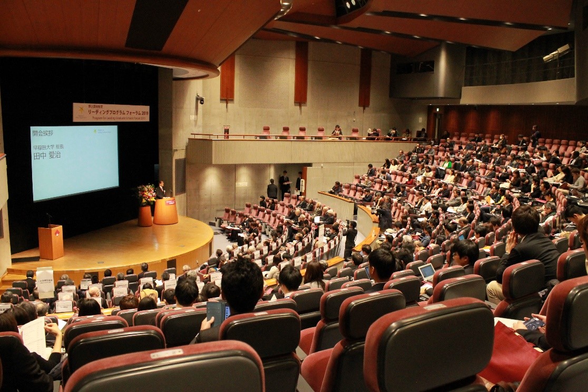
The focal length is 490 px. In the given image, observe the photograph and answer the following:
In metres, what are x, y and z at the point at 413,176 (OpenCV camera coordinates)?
(4.15, -0.67, 17.20)

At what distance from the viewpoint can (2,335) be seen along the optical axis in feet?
7.16

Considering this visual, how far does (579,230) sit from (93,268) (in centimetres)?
1033

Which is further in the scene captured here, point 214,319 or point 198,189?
point 198,189

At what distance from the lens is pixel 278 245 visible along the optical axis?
1248 cm

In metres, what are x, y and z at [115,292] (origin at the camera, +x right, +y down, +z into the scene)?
(-2.64, 1.43, 7.32)

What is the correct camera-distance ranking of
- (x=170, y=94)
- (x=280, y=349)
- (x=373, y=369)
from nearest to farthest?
(x=373, y=369) < (x=280, y=349) < (x=170, y=94)

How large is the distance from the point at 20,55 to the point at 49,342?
8.38 m

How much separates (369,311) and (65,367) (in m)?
1.52

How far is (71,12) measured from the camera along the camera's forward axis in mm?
9086

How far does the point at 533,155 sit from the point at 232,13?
34.3 feet

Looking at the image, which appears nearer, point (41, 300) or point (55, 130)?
point (41, 300)

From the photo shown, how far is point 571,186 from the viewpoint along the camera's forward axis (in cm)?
1055

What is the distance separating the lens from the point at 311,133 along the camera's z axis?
23.3m

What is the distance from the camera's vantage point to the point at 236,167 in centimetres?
2070

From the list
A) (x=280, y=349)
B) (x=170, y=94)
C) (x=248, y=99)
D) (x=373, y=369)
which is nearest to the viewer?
(x=373, y=369)

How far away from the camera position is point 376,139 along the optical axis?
22359mm

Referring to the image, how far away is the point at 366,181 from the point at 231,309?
1625 cm

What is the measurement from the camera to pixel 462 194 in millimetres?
13391

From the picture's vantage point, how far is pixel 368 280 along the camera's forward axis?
4480 mm

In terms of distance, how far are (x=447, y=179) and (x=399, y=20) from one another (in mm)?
6364

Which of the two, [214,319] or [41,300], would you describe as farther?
[41,300]

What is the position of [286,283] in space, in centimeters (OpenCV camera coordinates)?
(-7, 79, 447)
